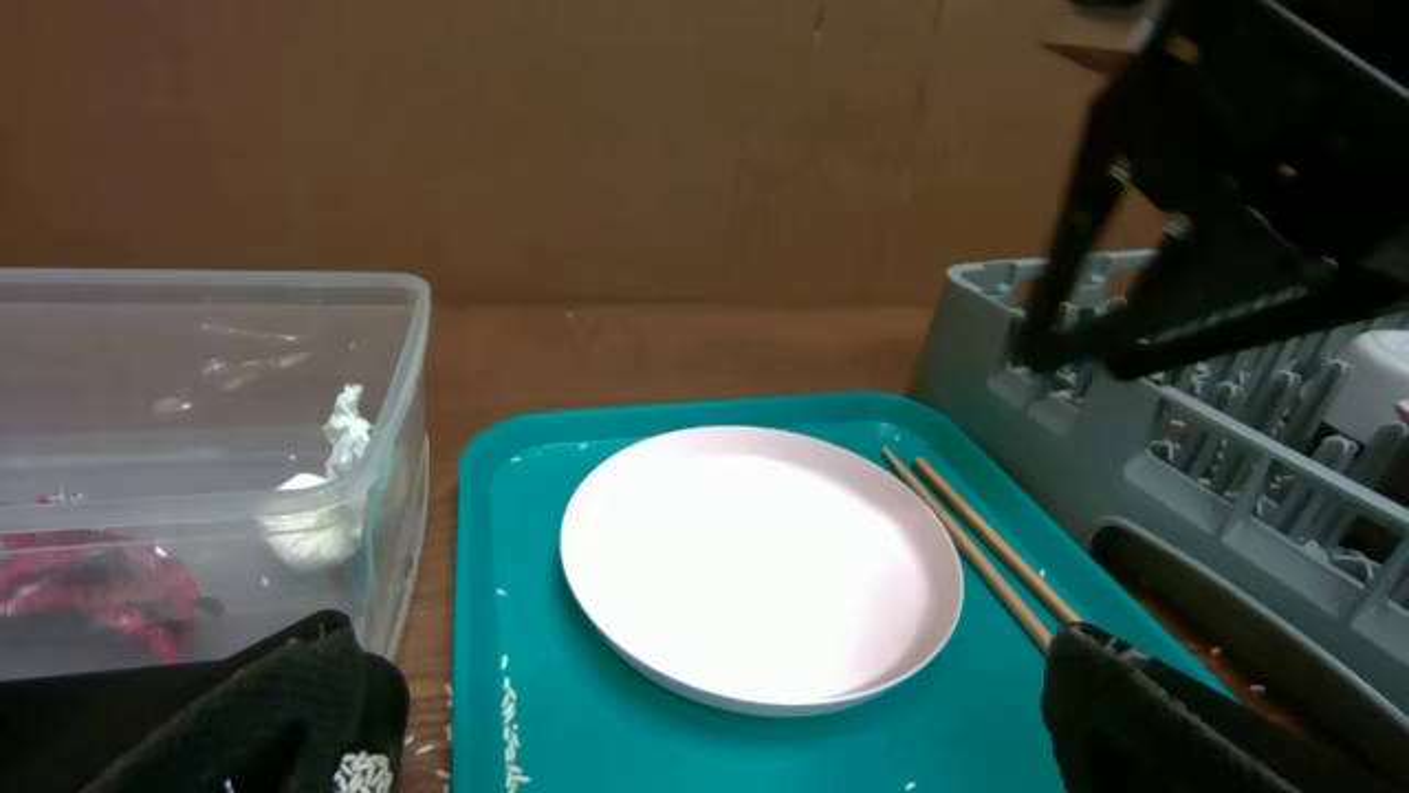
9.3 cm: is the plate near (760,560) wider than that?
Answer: yes
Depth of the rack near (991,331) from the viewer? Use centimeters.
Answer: 42.9 cm
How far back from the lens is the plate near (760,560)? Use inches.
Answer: 13.7 in
